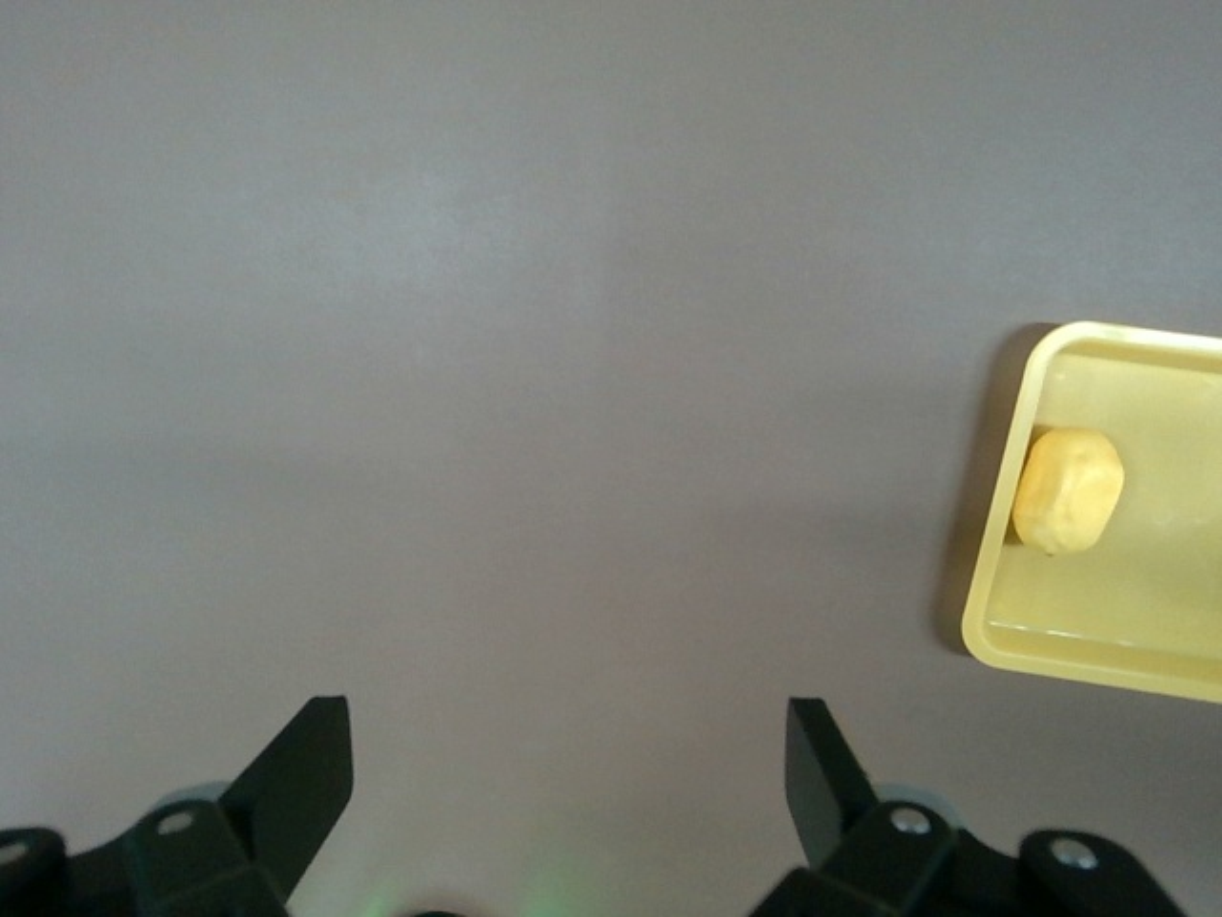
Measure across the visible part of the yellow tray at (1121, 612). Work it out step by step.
True size ≈ 26.2 cm
Opposite edges: (1089, 681), (1139, 329)
Size in the image = √((1139 − 1089)² + (681 − 329)²) = 356 px
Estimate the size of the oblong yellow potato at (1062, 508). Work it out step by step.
True size ≈ 9.0 cm
Opposite edges: (1048, 553), (1089, 430)
Size in the image = √((1089 − 1048)² + (553 − 430)²) = 130 px
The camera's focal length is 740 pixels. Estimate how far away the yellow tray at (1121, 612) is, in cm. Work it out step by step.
Depth = focal length × true size ÷ size in the image = 740 × 26.2 ÷ 356 = 54.5 cm
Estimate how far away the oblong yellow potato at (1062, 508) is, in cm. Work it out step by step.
Depth = focal length × true size ÷ size in the image = 740 × 9.0 ÷ 130 = 51.2 cm
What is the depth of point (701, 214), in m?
0.534
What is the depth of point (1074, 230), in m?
0.508
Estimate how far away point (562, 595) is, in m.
0.609
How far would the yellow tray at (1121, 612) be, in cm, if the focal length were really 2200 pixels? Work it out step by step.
Depth = focal length × true size ÷ size in the image = 2200 × 26.2 ÷ 356 = 161.9 cm
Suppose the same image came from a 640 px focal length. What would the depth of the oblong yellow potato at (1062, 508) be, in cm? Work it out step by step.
Depth = focal length × true size ÷ size in the image = 640 × 9.0 ÷ 130 = 44.3 cm
